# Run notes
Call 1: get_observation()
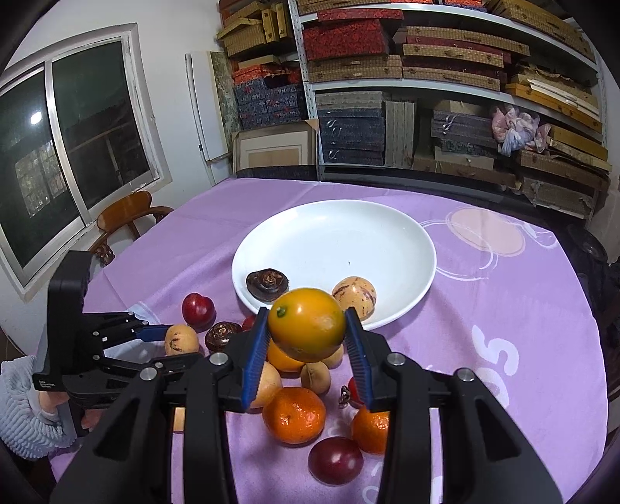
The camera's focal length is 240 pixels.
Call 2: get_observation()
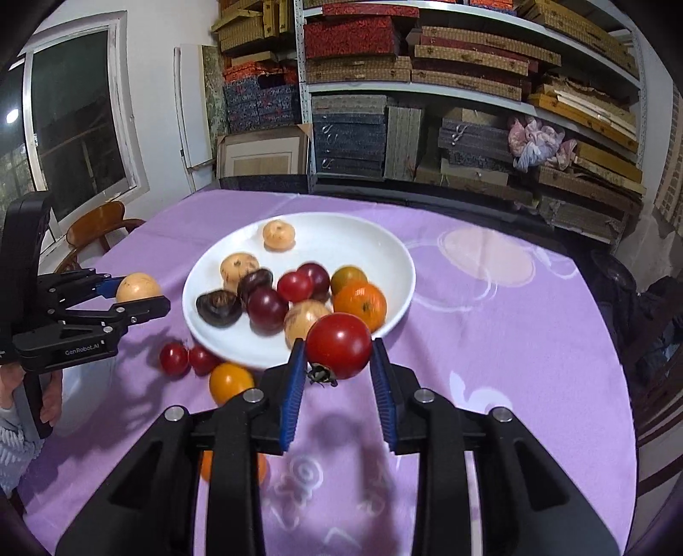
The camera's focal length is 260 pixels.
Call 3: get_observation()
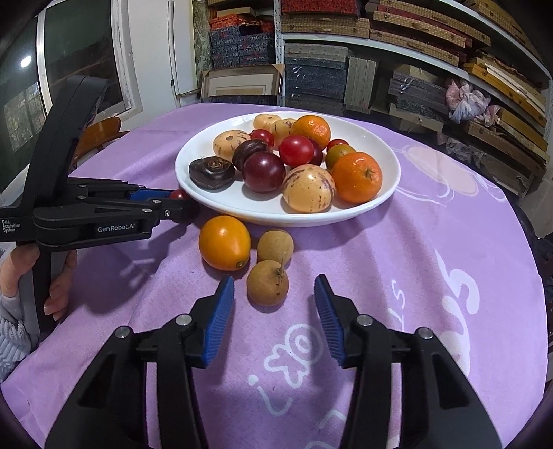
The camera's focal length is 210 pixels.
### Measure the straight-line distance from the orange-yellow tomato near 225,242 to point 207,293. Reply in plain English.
Roughly 40 mm in a straight line.

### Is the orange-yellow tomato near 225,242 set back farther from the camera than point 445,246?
no

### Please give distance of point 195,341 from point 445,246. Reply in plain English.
223 mm or so.

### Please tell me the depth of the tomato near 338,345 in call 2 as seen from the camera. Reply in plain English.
Its depth is about 108 mm.

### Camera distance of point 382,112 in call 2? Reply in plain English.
1093 mm, roughly.

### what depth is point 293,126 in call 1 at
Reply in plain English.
Approximately 1294 mm.

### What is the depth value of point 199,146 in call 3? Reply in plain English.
I'd estimate 257 mm.

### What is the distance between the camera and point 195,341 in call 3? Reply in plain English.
Close to 68 mm.

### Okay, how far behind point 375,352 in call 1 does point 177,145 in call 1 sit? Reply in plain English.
It's 1163 mm farther away.

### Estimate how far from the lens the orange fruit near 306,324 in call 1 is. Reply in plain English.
About 103 mm from the camera.

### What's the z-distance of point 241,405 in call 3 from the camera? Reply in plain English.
Maybe 89 mm.

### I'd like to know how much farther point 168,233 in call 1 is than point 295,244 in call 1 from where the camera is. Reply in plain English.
Close to 136 mm.

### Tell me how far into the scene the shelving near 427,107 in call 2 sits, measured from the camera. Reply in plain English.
Somewhere near 1074 mm.

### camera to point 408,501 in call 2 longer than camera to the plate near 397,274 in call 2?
no

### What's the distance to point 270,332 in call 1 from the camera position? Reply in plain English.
Depth: 112 mm.

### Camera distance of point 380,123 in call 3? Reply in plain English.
Depth: 1065 mm.

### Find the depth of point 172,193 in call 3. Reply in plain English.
The camera is 189 mm from point 172,193 in call 3.

